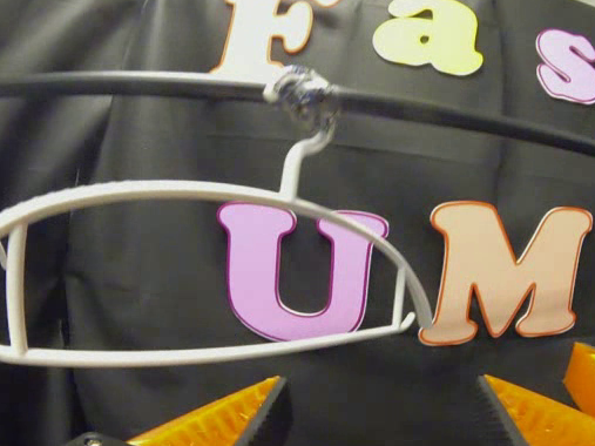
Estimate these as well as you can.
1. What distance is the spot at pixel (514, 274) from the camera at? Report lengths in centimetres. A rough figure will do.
54 centimetres.
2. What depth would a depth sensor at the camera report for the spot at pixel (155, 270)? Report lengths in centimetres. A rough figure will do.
66 centimetres.
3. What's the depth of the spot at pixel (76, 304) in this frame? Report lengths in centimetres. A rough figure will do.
66 centimetres.
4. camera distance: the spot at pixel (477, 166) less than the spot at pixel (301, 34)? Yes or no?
Yes.
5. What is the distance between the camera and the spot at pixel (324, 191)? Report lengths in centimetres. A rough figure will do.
64 centimetres.
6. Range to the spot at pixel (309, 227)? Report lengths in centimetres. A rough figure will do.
63 centimetres.
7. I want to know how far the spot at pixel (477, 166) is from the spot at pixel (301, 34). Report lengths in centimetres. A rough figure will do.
47 centimetres.
